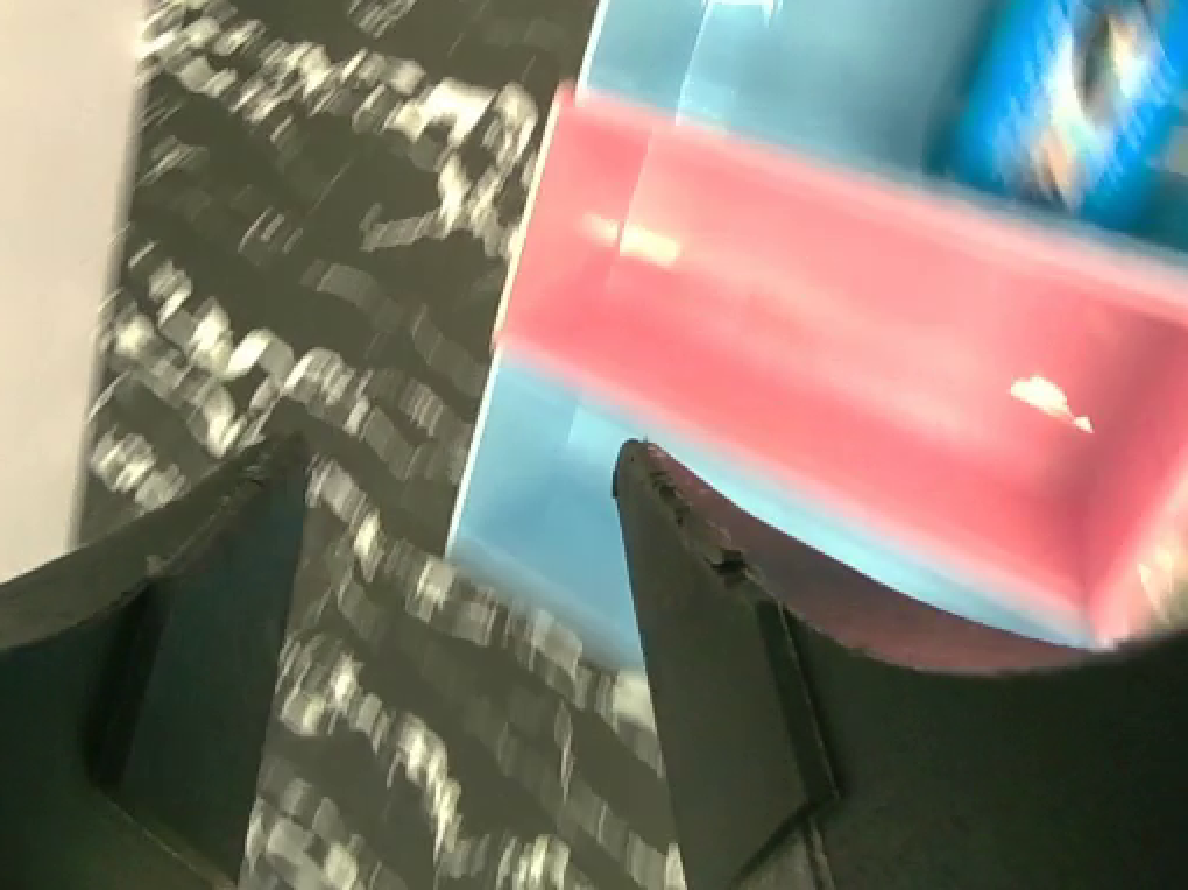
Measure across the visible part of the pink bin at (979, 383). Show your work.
True size ≈ 7.8 cm
Edges: (821, 504), (922, 189)
Apparent size = √((922 - 821)² + (504 - 189)²) = 331 px
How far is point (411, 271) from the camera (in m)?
0.371
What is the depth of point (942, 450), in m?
0.266
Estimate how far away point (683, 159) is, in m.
0.295
